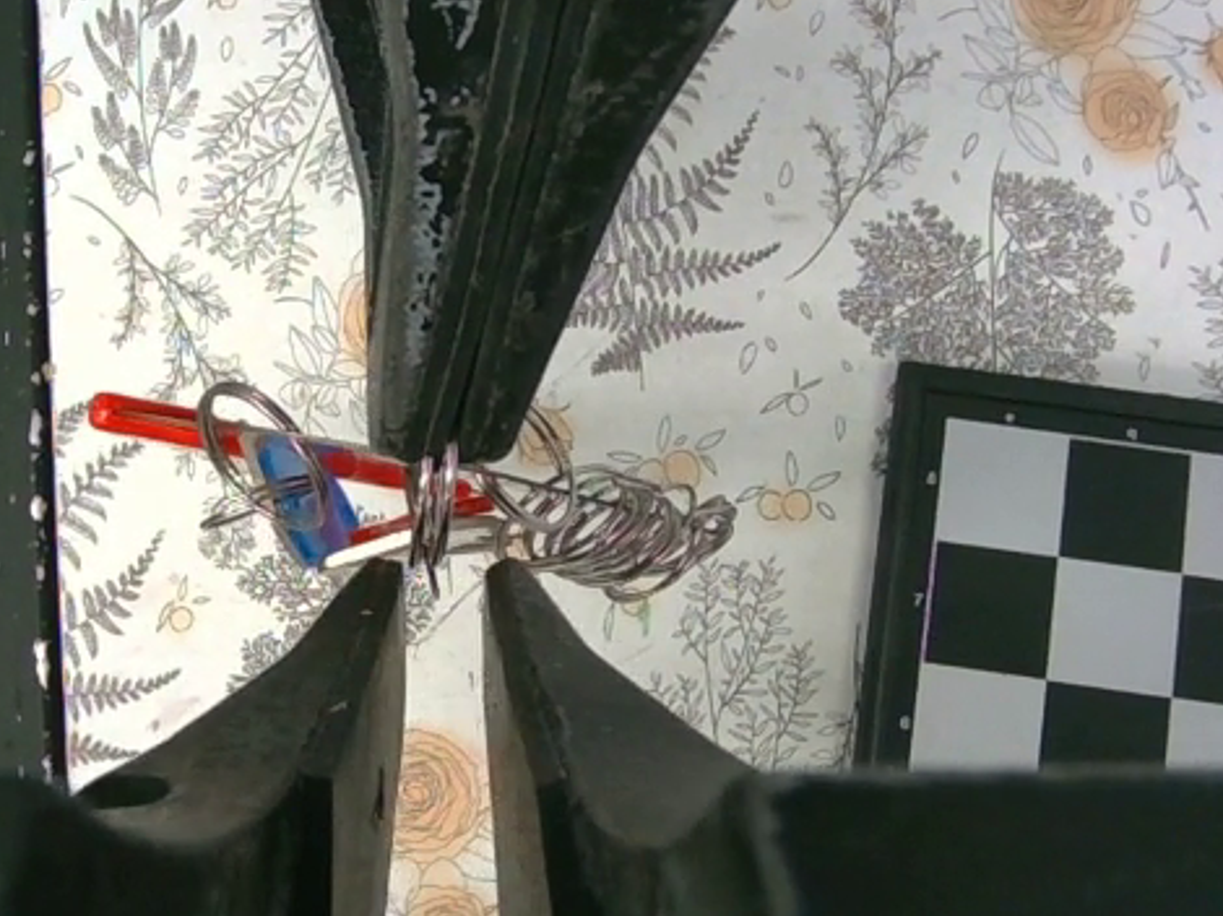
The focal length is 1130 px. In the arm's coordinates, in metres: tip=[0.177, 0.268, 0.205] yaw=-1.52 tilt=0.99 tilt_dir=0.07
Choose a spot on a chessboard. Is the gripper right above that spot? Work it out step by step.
Chessboard: pixel (1198, 586)
Going straight down, the gripper lands at: (470, 576)
Error right in the picture ≈ 0.209 m
Error up in the picture ≈ -0.004 m
Picture right, in the arm's axes = (cos(yaw), sin(yaw)) = (cos(-1.52), sin(-1.52)) = (0.051, -0.999)
Picture up, in the arm's axes = (-sin(yaw), cos(yaw)) = (0.999, 0.051)
Move = error right × picture right + error up × picture up = 0.209 × (0.051, -0.999) + (-0.004) × (0.999, 0.051) = (0.007, -0.209) m
Target = tip + move = (0.177, 0.268) + (0.007, -0.209) = (0.184, 0.059) m
Distance to move = √(0.007² + (-0.209)²) = 0.209 m
Lined up (within 0.02 m)? 0.209 ≥ 0.02, so no
